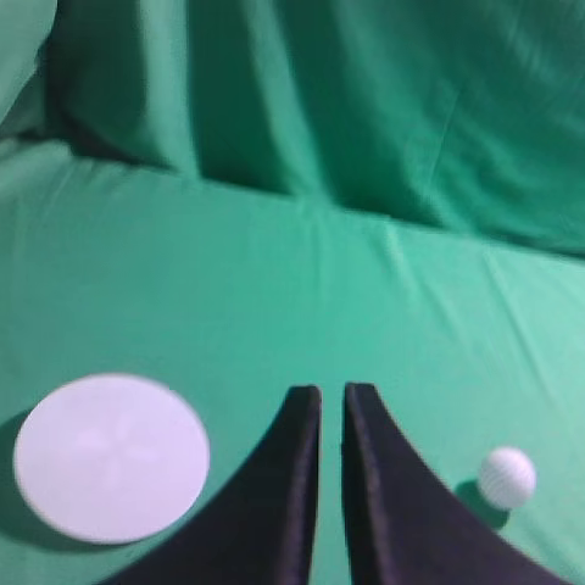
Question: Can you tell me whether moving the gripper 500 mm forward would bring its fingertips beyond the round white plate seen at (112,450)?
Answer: Yes

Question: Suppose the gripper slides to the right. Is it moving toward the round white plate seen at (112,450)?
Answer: No

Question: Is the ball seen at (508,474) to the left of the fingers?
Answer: No

